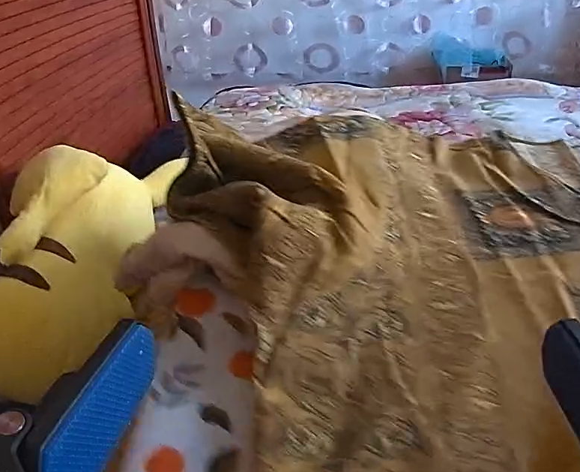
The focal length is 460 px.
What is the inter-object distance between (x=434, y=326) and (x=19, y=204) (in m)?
0.553

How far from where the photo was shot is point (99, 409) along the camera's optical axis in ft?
0.286

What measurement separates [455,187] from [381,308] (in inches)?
6.35

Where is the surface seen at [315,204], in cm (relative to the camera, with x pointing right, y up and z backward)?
(1.6, 1.9, -28.3)

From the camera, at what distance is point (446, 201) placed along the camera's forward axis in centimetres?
35.5

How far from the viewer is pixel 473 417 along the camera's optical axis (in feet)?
0.655

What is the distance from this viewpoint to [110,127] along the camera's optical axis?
962 mm

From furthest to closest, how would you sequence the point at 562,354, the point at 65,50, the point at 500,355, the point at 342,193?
the point at 65,50 → the point at 342,193 → the point at 500,355 → the point at 562,354

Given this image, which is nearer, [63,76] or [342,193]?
[342,193]

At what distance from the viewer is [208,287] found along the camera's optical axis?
0.997 feet

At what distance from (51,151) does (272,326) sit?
47.4cm

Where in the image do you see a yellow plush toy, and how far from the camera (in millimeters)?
(59, 278), 476 millimeters

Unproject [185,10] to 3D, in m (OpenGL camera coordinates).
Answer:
(-0.507, 1.018, -1.922)

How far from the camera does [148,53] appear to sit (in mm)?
1133

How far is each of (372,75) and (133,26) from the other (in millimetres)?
1263

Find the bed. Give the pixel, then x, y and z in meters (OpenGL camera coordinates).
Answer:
(507, 100), at (0.638, 0.395, -1.222)

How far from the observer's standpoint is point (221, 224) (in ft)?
0.920

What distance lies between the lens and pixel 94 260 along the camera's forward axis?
532mm

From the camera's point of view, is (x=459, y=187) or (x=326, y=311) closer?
(x=326, y=311)
